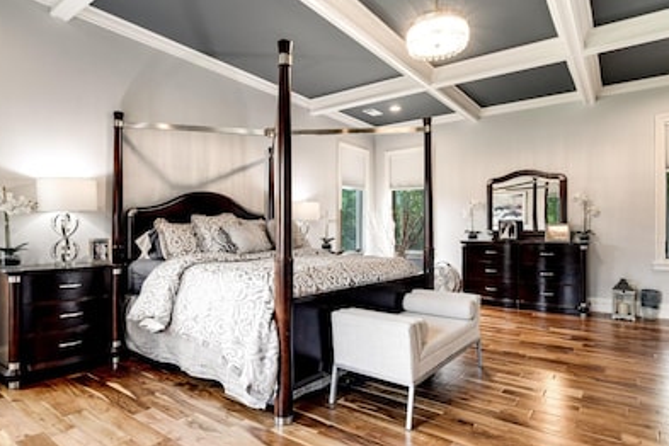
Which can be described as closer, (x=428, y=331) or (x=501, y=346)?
(x=428, y=331)

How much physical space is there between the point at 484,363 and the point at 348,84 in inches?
147

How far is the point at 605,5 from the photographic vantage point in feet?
11.7

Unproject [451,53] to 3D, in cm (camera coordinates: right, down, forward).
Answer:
(91, -132, 327)

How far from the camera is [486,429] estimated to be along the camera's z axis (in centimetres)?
236

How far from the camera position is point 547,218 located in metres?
5.98

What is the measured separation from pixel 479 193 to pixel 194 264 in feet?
15.8

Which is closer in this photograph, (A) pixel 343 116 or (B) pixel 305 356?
(B) pixel 305 356

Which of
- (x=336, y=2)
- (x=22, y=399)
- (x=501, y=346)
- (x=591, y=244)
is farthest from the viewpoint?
(x=591, y=244)

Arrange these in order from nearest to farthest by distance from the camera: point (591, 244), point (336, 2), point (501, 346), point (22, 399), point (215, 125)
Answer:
point (22, 399) < point (336, 2) < point (501, 346) < point (215, 125) < point (591, 244)

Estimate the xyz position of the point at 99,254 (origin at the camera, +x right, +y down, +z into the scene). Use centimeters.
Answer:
(-210, 28, 365)

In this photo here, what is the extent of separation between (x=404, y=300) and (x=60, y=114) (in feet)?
10.8

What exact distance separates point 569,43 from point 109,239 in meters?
4.54

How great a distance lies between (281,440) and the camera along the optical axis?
7.29 ft

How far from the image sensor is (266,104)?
548 cm

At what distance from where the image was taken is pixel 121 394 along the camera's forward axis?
2.79 metres

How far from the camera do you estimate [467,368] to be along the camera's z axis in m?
3.40

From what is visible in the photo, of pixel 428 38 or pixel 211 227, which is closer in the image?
pixel 428 38

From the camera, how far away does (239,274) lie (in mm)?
2779

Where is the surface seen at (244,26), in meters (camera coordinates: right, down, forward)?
(-0.84, -1.80, 3.82)

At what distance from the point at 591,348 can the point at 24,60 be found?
5504 mm

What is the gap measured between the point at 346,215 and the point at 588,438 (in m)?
5.28

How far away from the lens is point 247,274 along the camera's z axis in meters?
2.75
